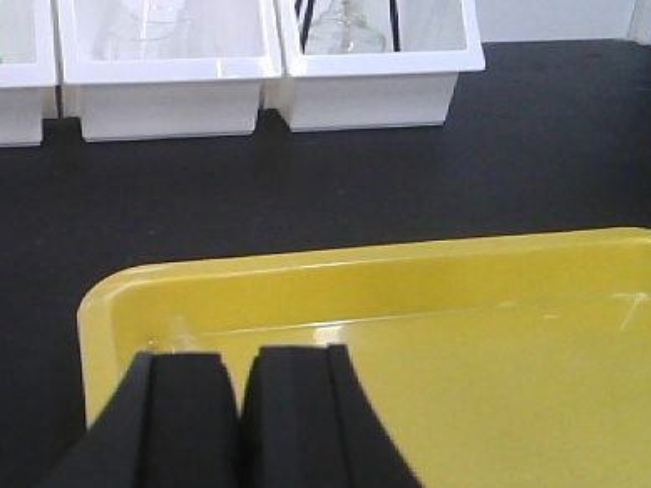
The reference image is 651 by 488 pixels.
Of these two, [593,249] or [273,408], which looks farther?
[593,249]

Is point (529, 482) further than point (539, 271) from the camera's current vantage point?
No

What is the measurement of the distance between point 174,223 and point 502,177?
0.247m

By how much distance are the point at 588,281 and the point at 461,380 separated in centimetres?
11.2

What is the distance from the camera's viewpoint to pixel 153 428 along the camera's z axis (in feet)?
0.310

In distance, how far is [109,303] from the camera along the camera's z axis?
37.4 centimetres

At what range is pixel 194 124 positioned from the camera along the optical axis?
613mm

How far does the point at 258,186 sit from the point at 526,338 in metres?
0.212

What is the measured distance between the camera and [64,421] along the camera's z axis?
348mm

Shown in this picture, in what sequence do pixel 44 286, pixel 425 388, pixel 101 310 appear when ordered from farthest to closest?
1. pixel 44 286
2. pixel 425 388
3. pixel 101 310

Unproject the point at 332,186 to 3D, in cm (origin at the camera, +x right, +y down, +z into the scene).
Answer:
(0.5, -4.0, 57.4)

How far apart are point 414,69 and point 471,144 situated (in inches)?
3.08

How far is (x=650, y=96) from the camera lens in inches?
31.46

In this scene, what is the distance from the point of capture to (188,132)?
61.7 cm

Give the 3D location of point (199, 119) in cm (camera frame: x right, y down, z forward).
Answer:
(-9.4, -9.4, 61.2)

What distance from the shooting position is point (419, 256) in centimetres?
43.5

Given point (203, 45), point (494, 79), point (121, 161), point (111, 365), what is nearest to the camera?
point (111, 365)

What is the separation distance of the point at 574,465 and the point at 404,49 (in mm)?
458

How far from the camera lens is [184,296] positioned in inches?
15.65

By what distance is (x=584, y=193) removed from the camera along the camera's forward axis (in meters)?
0.601

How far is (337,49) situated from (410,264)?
1.062ft

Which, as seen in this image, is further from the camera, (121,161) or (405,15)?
(405,15)

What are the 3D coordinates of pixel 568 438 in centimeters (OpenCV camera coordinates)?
(10.4, 8.4, 37.8)
